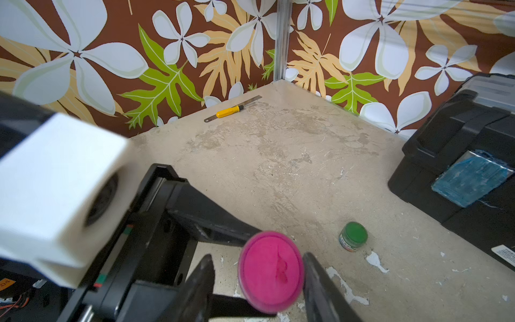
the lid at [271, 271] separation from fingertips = 0.01m
